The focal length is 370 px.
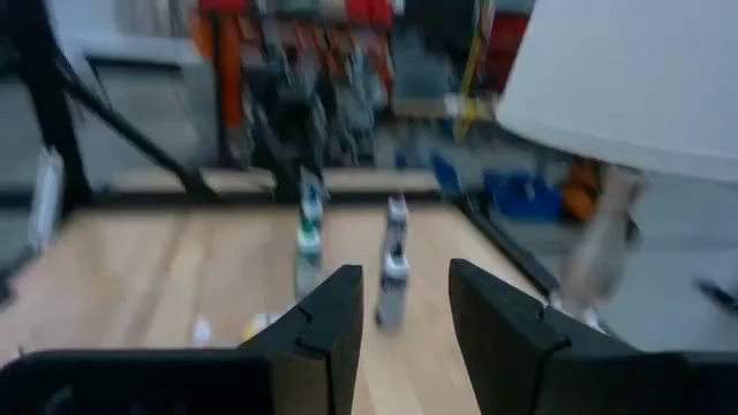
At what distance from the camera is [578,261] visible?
0.38m

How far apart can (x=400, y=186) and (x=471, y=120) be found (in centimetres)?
166.1

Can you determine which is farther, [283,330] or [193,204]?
[193,204]

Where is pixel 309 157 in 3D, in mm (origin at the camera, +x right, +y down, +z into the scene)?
(-84, -74, 526)

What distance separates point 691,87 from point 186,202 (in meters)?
0.71

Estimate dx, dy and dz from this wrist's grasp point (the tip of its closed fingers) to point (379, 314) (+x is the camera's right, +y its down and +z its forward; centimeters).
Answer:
(0.2, 10.9, 34.9)

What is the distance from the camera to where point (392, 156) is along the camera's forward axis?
2703 mm

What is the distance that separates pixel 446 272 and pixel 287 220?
0.978 ft

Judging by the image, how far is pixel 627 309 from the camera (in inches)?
79.60

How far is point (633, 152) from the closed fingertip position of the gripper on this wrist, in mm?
210

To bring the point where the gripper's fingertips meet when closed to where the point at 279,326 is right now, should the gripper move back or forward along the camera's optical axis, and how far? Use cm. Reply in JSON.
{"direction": "back", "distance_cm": 4.4}

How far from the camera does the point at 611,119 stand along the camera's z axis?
0.24 meters

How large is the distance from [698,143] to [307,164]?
40.9 cm

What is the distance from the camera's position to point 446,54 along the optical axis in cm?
301.5

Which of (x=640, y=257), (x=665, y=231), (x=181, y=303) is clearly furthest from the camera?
(x=665, y=231)

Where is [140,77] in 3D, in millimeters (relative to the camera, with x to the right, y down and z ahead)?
(-1903, -1095, 3074)

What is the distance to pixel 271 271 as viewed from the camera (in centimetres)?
54.5

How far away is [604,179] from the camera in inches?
13.88

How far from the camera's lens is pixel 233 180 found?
30.73 inches

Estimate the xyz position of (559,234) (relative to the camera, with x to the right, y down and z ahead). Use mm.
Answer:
(1336, 174, 2610)

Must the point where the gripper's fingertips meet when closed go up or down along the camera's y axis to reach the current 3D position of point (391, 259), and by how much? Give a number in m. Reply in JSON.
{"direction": "down", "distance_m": 0.040}

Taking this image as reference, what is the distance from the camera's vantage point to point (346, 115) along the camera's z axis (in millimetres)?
2105

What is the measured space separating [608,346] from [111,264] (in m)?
0.61

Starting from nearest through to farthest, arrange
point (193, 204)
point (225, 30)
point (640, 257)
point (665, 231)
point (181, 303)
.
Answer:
point (181, 303), point (193, 204), point (225, 30), point (640, 257), point (665, 231)

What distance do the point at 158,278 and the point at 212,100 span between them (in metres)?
1.91

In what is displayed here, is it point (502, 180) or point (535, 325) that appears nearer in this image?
point (535, 325)
